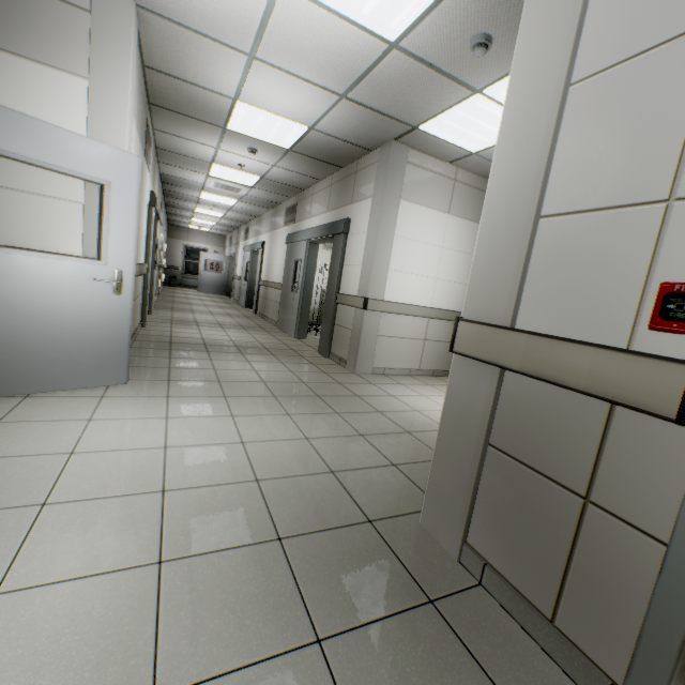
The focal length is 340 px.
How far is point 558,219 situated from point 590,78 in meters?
0.51

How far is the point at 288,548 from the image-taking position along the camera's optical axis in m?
1.57

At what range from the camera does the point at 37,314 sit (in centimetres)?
263

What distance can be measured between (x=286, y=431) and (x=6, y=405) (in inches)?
80.7

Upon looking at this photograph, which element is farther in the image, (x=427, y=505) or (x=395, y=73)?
(x=395, y=73)

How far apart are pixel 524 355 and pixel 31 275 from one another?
3.32 meters

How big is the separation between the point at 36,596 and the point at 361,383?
3.71m

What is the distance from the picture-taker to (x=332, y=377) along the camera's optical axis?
474cm

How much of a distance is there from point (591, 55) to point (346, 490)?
2.33m

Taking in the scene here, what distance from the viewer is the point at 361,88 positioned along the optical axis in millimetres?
3580

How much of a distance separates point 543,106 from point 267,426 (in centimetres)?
263

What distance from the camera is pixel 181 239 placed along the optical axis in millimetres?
19141

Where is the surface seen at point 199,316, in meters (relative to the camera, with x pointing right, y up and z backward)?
(-3.68, 0.68, -8.82)

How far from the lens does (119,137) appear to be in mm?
3004

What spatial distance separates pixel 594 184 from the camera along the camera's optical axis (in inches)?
48.8

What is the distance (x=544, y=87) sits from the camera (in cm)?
141

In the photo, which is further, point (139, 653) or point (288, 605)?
point (288, 605)

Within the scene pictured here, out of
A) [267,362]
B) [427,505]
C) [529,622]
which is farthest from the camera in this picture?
[267,362]

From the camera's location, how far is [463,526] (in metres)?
1.62

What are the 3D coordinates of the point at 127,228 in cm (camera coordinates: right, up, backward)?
(-186, 99, -297)

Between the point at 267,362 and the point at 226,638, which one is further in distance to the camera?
the point at 267,362

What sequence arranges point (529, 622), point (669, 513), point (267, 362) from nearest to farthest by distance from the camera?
point (669, 513), point (529, 622), point (267, 362)

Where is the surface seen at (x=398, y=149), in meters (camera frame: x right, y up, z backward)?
(0.77, 2.66, -4.71)
